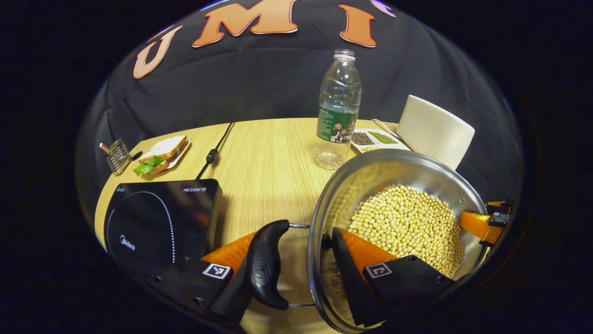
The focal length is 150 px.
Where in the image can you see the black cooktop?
[162,217]

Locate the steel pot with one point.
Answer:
(394,162)

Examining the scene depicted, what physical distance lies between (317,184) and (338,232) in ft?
0.389

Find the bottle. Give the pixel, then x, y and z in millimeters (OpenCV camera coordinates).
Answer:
(337, 111), at (58, -90, 185)

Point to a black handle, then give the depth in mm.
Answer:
(266, 264), 73 mm

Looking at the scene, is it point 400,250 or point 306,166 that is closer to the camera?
point 400,250

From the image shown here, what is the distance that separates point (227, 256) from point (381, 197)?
20.8 cm

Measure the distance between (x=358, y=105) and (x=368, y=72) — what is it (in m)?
0.344

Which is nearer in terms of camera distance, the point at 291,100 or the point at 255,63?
the point at 255,63

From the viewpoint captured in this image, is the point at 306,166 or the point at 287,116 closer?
the point at 306,166

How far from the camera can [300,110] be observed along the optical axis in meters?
0.461

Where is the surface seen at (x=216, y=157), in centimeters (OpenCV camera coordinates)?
(-16.0, -2.3, 26.1)

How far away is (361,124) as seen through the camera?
0.447 metres

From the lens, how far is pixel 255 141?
342mm

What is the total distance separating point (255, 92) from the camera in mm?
394

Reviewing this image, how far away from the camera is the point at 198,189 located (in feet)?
0.494

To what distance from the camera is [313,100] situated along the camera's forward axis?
433 millimetres

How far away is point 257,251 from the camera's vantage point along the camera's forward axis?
0.084 metres

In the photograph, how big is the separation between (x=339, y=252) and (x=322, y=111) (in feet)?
0.655

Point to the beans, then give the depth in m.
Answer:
(407, 222), 0.145 m

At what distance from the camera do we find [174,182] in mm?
155

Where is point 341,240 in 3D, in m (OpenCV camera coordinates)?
(0.039, 0.071, 0.108)

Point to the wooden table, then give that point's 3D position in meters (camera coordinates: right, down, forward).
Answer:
(268,153), at (-0.057, -0.034, 0.301)
